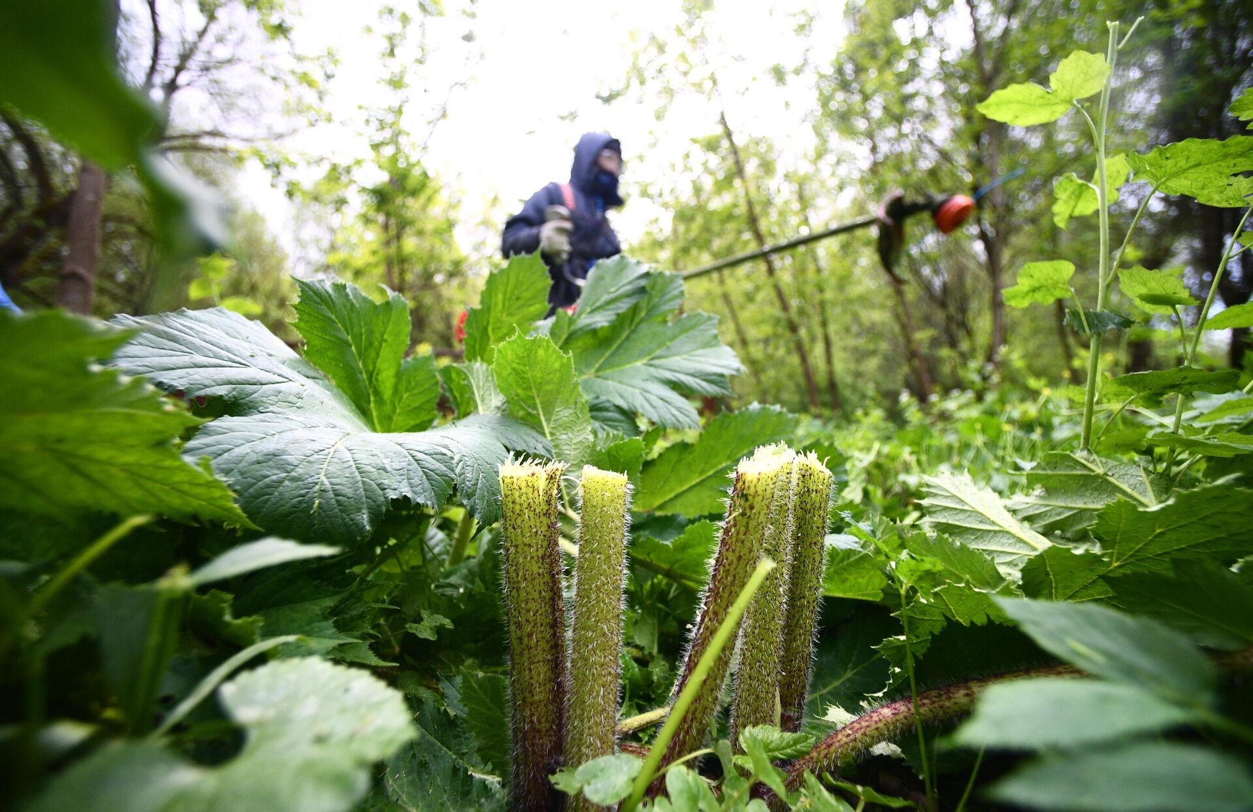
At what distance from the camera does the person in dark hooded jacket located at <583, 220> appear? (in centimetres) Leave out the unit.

342.8

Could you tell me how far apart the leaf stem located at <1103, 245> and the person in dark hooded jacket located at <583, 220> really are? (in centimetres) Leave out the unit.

283.7

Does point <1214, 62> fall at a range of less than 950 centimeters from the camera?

yes

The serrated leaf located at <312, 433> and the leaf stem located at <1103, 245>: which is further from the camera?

leaf stem

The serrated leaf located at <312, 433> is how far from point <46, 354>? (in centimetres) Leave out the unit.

20.4

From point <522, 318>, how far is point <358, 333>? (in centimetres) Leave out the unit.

19.6

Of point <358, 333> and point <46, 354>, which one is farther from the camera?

point <358, 333>

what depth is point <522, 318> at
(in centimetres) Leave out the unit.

87.9

